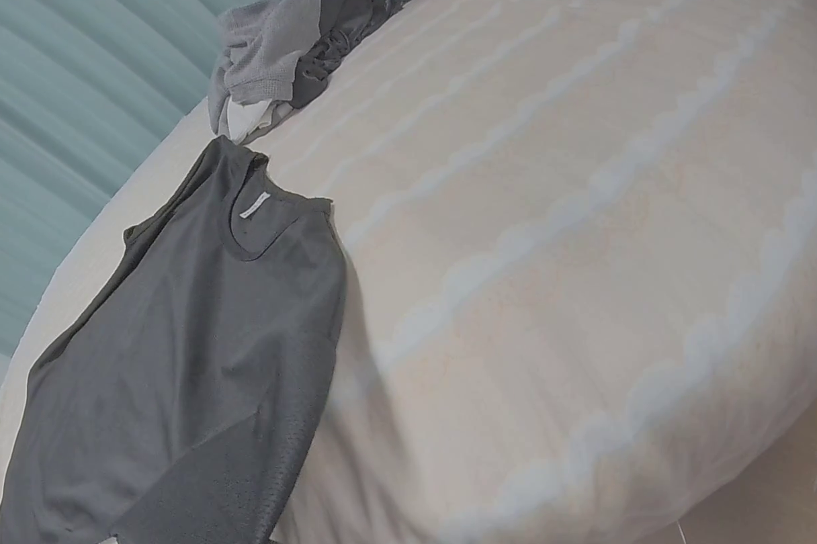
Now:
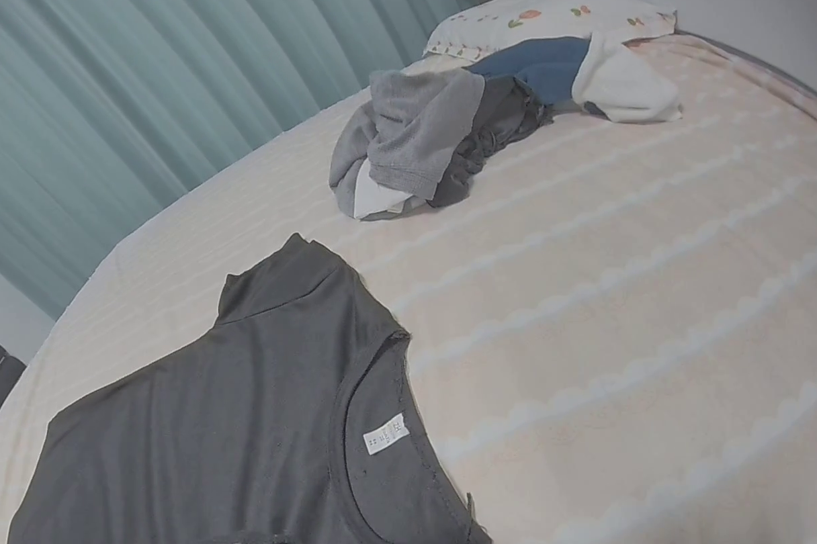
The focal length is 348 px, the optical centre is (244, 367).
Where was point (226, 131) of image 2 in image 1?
[134, 132]
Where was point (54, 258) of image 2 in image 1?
[4, 301]
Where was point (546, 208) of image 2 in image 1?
[394, 64]
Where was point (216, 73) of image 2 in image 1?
[110, 80]
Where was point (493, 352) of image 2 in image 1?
[352, 178]
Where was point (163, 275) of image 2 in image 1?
[91, 269]
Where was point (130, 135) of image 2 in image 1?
[44, 160]
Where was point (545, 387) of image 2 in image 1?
[405, 178]
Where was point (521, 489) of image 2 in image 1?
[399, 264]
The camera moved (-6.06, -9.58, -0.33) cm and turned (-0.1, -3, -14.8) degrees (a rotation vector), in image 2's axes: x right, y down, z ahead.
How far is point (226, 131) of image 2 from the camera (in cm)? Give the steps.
Same point in image 1: (134, 132)
Lens distortion: too large to triangulate
Depth ≈ 140.7 cm
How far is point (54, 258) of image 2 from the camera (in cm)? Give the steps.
Same point in image 1: (4, 301)
Lens distortion: too large to triangulate
Depth ≈ 213.7 cm
